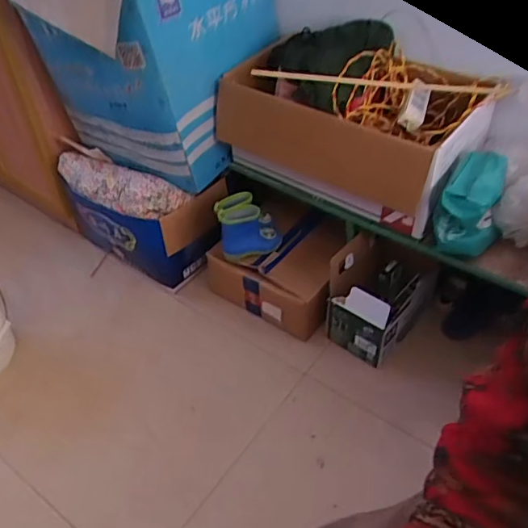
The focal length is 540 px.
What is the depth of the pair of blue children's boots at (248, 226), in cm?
144.6
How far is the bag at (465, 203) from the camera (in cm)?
117.0
